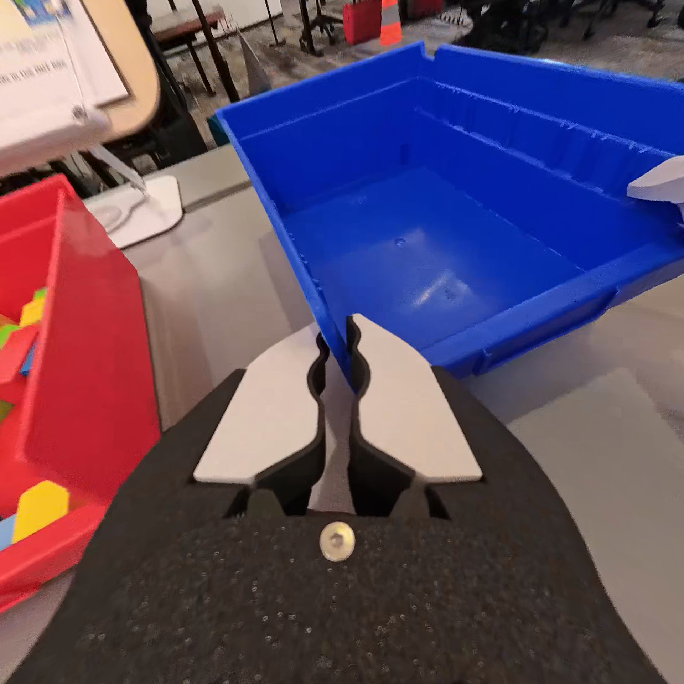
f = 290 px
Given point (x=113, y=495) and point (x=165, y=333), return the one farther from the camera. point (x=165, y=333)
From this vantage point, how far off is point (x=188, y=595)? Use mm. around 43 millimeters
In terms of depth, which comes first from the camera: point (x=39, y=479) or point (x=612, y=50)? point (x=39, y=479)
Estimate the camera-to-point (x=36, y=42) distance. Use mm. around 244 millimeters
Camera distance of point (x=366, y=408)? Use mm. around 80 millimeters
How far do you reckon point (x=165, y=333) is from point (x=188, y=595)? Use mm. around 275 millimeters
